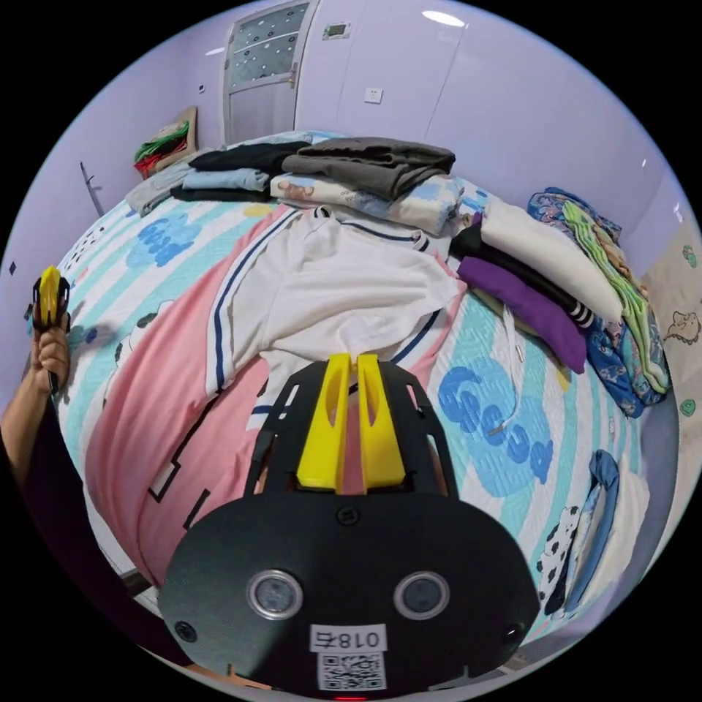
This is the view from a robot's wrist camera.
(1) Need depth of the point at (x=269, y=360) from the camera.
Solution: About 17 cm.
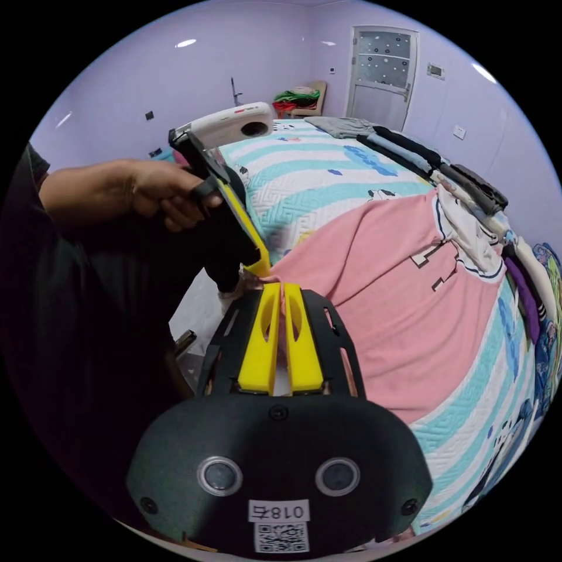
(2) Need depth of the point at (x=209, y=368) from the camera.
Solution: About 6 cm.
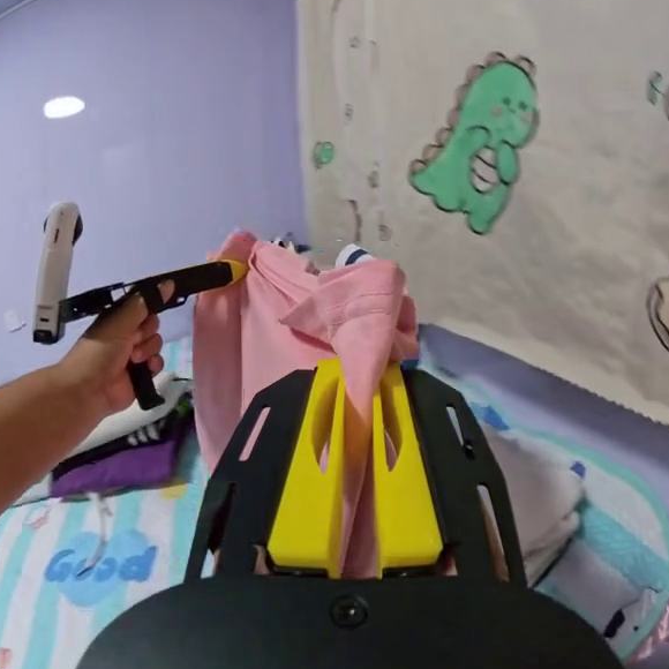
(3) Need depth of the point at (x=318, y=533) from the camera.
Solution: About 6 cm.
